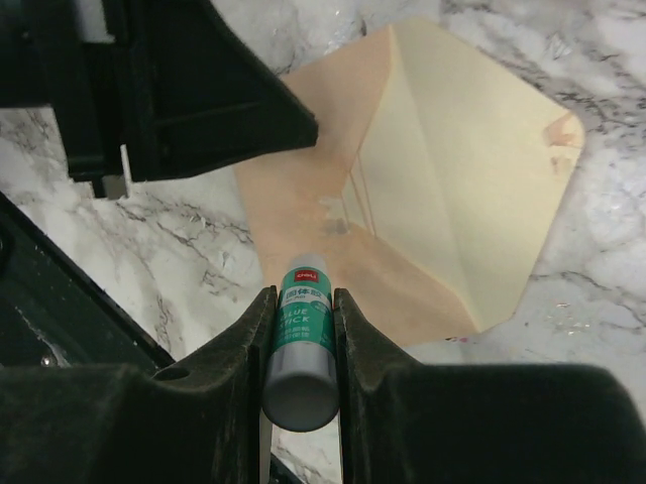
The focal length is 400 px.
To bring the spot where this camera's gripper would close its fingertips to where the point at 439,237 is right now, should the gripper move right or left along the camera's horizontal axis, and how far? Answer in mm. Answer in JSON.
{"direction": "right", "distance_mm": 63}

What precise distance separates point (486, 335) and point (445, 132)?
0.338 feet

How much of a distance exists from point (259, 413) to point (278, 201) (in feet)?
0.498

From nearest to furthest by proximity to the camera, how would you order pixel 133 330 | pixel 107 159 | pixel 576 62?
pixel 107 159
pixel 576 62
pixel 133 330

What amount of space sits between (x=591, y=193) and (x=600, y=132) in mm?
26

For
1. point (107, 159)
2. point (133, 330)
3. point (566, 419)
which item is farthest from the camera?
point (133, 330)

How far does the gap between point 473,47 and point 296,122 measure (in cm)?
9.1

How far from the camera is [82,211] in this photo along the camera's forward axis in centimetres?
29.8

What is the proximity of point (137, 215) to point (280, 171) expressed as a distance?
11.8 cm

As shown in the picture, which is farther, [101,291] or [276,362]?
[101,291]

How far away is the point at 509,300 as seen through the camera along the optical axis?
192 mm

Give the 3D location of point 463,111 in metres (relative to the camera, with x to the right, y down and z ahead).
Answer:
(0.066, -0.064, 0.190)

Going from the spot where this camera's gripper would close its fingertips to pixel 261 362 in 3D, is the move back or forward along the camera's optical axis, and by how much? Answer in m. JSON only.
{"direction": "back", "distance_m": 0.049}

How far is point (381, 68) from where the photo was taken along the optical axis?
20.2 centimetres

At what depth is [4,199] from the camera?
0.333m

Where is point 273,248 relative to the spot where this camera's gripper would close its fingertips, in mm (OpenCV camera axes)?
(-26, -17, 89)

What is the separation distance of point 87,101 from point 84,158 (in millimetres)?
18

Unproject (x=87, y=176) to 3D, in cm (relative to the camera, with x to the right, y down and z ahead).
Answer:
(-7.4, -2.1, 12.1)

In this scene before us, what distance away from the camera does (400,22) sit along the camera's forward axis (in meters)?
0.196

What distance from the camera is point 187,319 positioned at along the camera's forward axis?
27.1cm

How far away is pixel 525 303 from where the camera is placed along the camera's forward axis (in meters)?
0.189

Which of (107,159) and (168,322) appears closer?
(107,159)

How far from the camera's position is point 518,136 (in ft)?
0.598

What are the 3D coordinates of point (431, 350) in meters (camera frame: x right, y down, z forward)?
(0.056, 0.056, 0.209)

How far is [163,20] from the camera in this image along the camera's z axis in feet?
0.426

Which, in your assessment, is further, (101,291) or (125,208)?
(101,291)

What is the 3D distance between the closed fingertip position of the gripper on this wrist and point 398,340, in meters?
0.086
